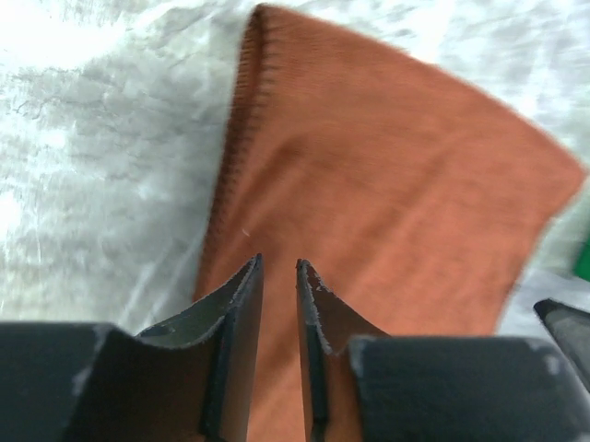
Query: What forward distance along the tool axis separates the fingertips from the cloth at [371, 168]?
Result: 73 mm from the fingertips.
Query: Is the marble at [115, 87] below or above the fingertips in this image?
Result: The marble at [115, 87] appears above the fingertips in the image.
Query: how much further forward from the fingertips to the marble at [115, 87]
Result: I'd say 44 mm.
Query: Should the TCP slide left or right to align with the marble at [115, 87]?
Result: Should be left.
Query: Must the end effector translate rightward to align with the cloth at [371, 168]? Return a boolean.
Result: True
